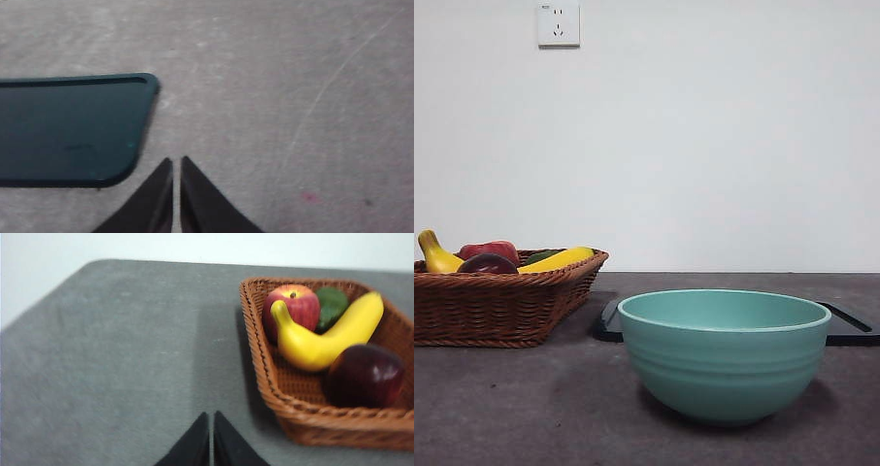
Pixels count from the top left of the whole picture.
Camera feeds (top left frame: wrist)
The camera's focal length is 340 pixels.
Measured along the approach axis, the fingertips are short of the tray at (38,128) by 20.8 cm.
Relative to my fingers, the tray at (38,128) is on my left.
